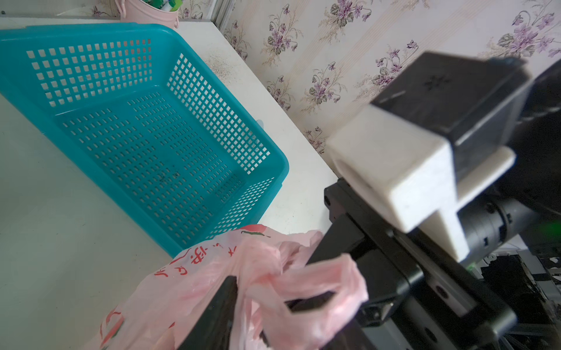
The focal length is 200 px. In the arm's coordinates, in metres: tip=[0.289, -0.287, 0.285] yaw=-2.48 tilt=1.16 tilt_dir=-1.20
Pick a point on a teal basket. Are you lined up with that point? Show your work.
Teal basket: pixel (91, 69)
Where the gripper would land if it went straight down: (171, 306)
Offset right in the image ≈ -0.204 m
Offset up in the image ≈ 0.280 m
Image right, in the arm's axes = (cos(yaw), sin(yaw)) = (cos(-2.48), sin(-2.48)) = (-0.789, -0.614)
Image up, in the arm's axes = (-sin(yaw), cos(yaw)) = (0.614, -0.789)
Move = offset right × image right + offset up × image up = -0.204 × (-0.789, -0.614) + 0.280 × (0.614, -0.789) = (0.333, -0.096) m
Target = tip + move = (0.289, -0.287) + (0.333, -0.096) = (0.622, -0.383) m
Distance to move = √(0.333² + (-0.096)²) = 0.347 m
Lined up (within 0.02 m)? 0.347 ≥ 0.02, so no
